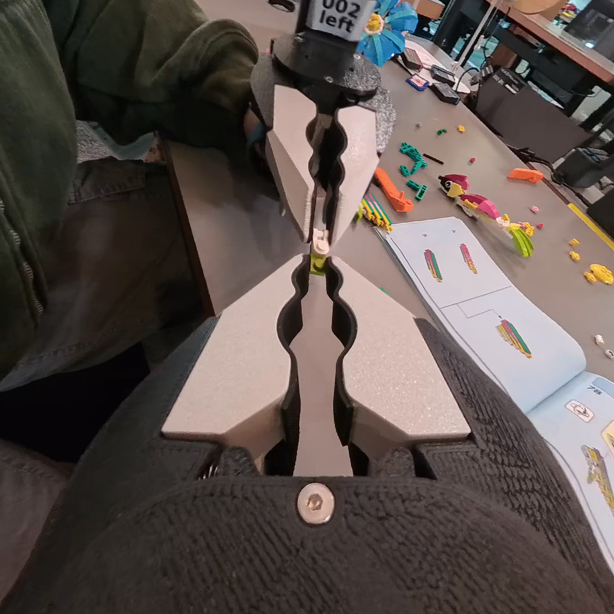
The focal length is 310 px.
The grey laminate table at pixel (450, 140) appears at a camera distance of 47.8 centimeters.
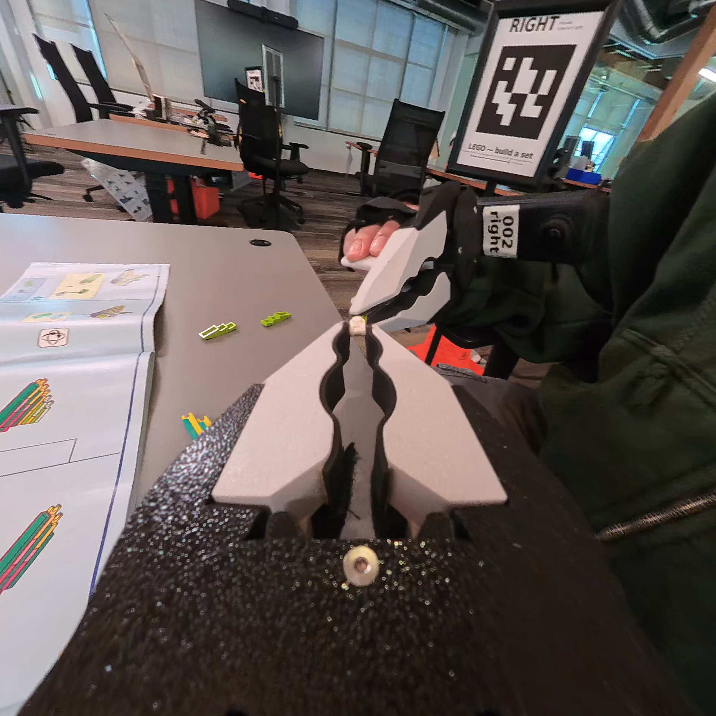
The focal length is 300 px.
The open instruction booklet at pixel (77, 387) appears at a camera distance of 19.7 centimeters.
